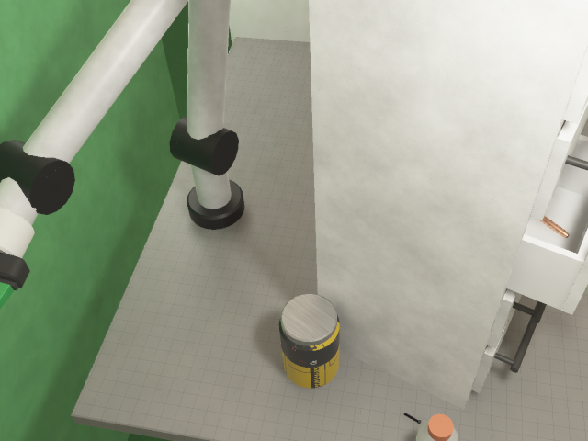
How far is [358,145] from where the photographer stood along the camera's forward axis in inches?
26.98

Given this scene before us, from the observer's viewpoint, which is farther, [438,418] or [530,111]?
[438,418]

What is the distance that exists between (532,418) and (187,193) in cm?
69.7

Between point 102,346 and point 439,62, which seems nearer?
point 439,62

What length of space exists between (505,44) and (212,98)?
579mm

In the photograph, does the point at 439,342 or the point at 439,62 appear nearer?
the point at 439,62

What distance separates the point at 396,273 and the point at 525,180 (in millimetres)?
239

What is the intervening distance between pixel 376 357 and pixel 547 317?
285 millimetres

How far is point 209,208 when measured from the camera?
46.10 inches

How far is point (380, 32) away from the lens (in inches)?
22.62

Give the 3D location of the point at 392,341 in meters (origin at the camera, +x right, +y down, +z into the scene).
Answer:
(0.136, 0.166, 0.918)

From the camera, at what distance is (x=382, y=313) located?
883mm

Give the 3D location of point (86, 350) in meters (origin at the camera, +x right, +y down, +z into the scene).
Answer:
(-0.446, 0.280, 1.441)

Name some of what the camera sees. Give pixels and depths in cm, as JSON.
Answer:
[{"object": "jar", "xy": [310, 340], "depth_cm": 87.9}, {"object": "plug", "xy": [554, 227], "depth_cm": 80.2}]

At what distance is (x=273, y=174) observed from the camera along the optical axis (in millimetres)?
1270

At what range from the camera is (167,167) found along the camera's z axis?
5.878 feet

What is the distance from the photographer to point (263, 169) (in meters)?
1.279

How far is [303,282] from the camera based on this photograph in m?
1.102
